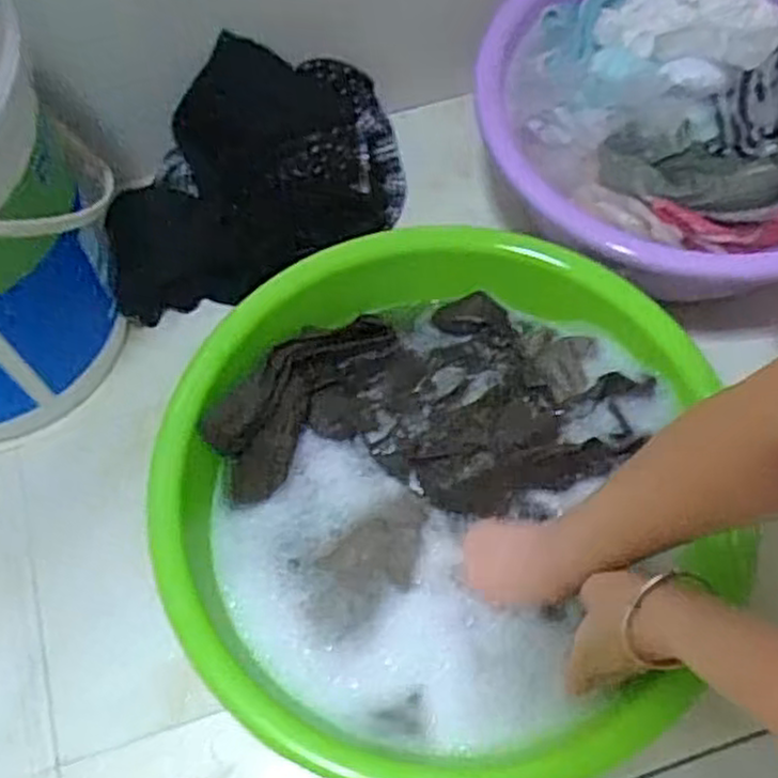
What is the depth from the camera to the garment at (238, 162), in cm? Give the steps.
Opposite edges: (115, 199), (405, 197)
Actual size across the view ≈ 29.6 cm
Size in the image = √((405 - 115)² + (199 - 197)²) = 290 px
Focal length ≈ 810 px
Depth = focal length · actual size / size in the image = 810 · 29.6 / 290 = 82.7 cm
